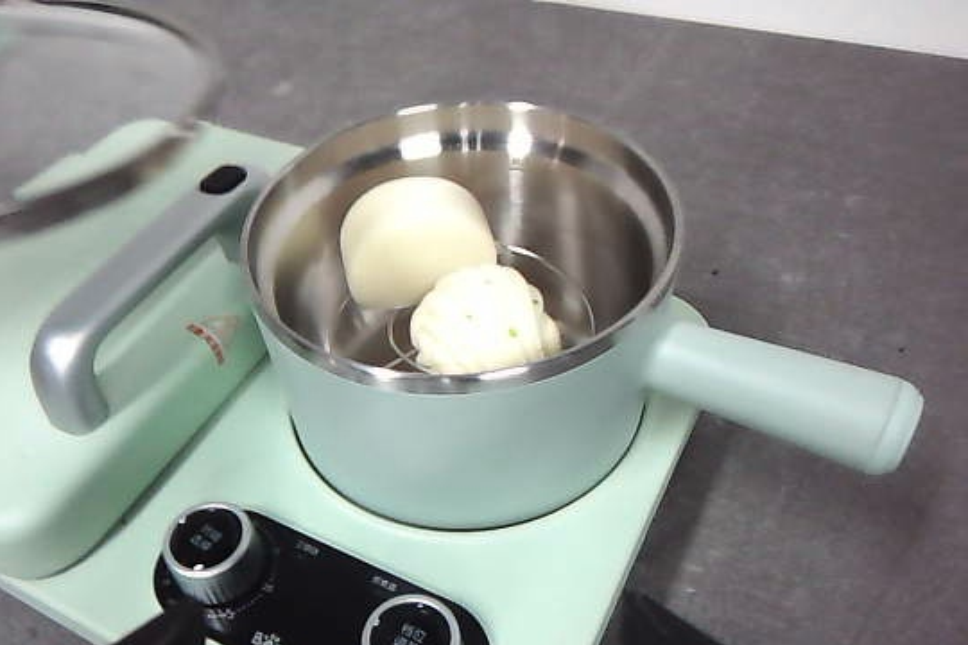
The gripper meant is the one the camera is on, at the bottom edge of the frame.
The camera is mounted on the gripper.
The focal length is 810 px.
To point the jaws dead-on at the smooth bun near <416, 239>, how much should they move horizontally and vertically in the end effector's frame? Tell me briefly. Move the gripper 0.3 cm right and 2.6 cm up.
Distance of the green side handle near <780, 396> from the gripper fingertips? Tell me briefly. Close to 18.4 cm.
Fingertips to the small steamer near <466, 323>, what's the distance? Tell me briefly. Estimated at 18.3 cm.
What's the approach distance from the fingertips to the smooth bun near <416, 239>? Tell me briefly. Approximately 21.9 cm.
